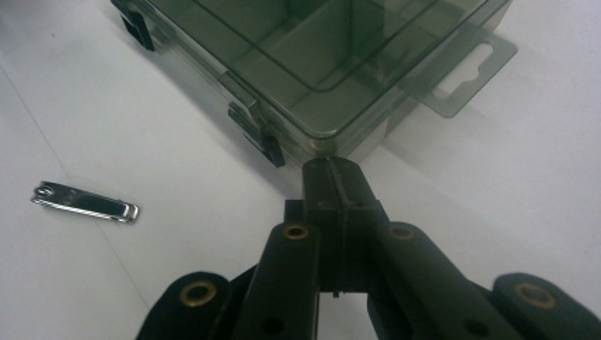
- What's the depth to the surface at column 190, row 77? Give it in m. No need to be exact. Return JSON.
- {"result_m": 0.18}
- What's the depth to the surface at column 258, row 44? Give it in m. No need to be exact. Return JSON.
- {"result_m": 0.18}
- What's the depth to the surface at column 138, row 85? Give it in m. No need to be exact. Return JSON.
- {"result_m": 0.19}
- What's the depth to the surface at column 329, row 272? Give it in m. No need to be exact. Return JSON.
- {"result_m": 0.08}
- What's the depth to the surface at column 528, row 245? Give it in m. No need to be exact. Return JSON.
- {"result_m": 0.12}
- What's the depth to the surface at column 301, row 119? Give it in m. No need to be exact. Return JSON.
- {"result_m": 0.09}
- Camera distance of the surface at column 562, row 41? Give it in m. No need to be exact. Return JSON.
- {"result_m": 0.16}
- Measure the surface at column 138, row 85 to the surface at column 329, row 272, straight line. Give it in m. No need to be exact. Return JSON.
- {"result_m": 0.17}
